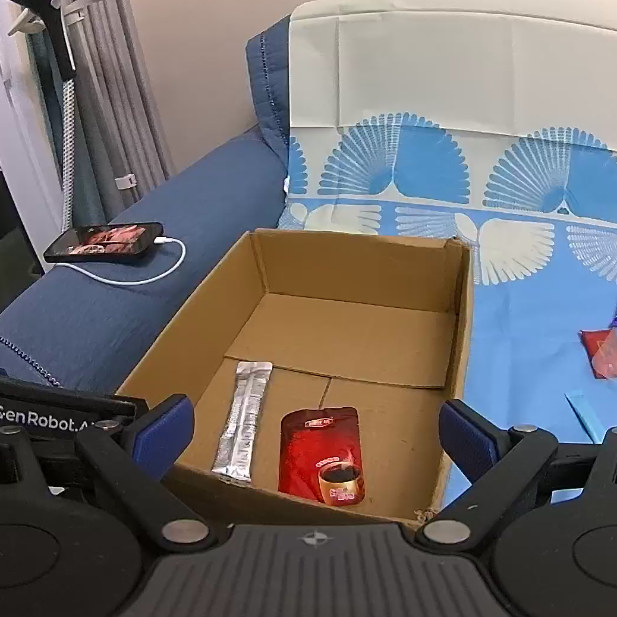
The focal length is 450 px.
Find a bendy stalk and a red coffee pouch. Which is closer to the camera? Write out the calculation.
Bendy stalk: at (68, 147), depth: about 76.6 cm
Red coffee pouch: at (322, 453), depth: about 39.0 cm
Depths: 39.0 < 76.6
Closer to the camera: red coffee pouch
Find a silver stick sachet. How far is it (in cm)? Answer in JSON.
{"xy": [245, 420], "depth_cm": 43.1}
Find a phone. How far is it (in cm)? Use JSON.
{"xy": [108, 242], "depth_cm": 50.9}
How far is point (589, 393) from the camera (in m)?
0.427
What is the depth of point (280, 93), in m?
0.759
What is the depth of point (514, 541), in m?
0.052
